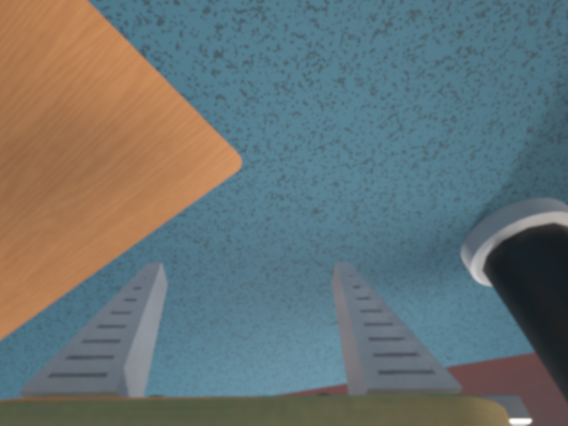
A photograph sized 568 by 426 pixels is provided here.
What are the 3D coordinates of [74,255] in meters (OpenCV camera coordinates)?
(-0.168, 0.034, 0.277)

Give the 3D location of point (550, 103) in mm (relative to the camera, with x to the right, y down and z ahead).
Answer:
(170, -70, 234)

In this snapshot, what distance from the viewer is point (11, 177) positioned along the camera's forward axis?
0.742 ft

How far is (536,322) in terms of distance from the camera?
0.813 ft

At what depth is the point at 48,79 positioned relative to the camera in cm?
19.0

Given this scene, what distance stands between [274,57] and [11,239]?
23.6 cm

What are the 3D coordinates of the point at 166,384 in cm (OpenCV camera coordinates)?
(-14.7, 21.5, 43.6)

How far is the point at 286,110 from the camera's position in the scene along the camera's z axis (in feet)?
0.714

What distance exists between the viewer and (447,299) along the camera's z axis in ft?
1.216

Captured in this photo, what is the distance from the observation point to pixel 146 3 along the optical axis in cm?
17.3

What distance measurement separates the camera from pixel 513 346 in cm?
45.4

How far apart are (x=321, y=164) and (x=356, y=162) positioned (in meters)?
0.025

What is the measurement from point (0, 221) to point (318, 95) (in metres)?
0.240

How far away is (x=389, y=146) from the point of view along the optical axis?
242 millimetres

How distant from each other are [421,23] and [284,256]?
192 mm

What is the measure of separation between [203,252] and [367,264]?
14.5cm

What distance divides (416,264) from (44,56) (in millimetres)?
315

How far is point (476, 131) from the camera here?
242 mm
